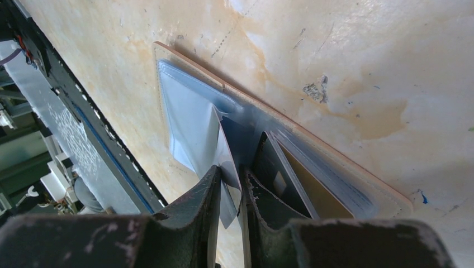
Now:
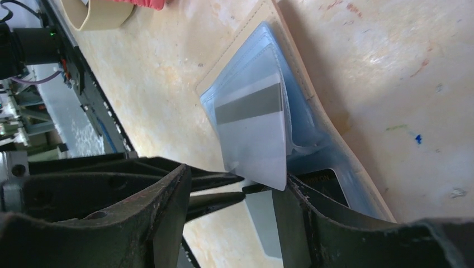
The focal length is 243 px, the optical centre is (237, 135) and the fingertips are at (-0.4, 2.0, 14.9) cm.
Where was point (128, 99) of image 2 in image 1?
[100, 81]
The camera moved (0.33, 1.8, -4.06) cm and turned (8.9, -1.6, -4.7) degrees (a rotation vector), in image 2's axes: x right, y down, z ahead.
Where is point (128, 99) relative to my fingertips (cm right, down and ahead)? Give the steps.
Same point in image 1: (100, 81)
Lens distortion: small
Without the rotation = (100, 81) rotated by (-8.9, 1.6, 4.7) degrees = (115, 110)
Disparity in x = 115 - 128 = -13 px
Pixels from centre = 115 - 237 = -122 px
Depth = (focal length · move right - pixels from centre · move ahead) / disparity = (243 · 0.33 - (-122) · (-4.06)) / (-13) = (80.19 - 495.32) / (-13) = -415.13 / (-13) = 31.9 cm
Right of the camera ≈ -14.4 cm
Down from the camera ≈ -4.9 cm
From the fingertips = (right, down, depth) - fingertips = (-14.4, -4.9, 31.9) - (-0.4, 2.0, 14.9) = (-14.0, -6.9, 17.0) cm
If I closed now, would that point be between the fingertips? no
